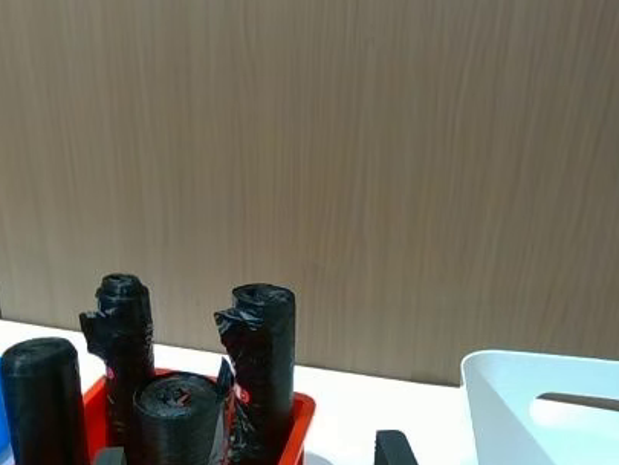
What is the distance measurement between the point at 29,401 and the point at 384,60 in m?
0.399

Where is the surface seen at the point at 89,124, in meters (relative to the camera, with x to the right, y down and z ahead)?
(-0.231, -0.114, 0.616)

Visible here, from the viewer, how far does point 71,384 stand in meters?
0.331

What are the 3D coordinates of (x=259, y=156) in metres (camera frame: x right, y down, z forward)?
(-0.051, -0.073, 0.591)

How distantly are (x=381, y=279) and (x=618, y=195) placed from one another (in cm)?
21.3

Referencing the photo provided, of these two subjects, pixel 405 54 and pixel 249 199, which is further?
pixel 249 199

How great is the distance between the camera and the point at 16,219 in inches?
26.37

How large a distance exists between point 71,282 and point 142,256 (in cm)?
10.5

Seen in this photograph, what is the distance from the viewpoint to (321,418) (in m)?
0.562

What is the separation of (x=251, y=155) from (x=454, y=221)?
7.92 inches

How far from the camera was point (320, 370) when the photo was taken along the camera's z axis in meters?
0.645

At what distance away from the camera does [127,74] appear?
59.2 cm

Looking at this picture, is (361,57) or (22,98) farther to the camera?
(22,98)

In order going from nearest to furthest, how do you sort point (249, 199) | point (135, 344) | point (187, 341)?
1. point (135, 344)
2. point (249, 199)
3. point (187, 341)

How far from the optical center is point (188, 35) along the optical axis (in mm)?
569

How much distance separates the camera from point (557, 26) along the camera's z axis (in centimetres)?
51.2

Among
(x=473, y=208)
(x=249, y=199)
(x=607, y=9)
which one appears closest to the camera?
(x=607, y=9)

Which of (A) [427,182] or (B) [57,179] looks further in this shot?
(B) [57,179]

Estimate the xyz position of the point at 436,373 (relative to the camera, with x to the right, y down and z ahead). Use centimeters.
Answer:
(12.7, 14.4, 62.4)

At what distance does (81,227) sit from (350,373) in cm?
33.8

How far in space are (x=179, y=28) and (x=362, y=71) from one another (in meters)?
0.177

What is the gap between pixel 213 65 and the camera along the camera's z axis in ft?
1.880

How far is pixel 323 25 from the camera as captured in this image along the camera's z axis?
21.43 inches
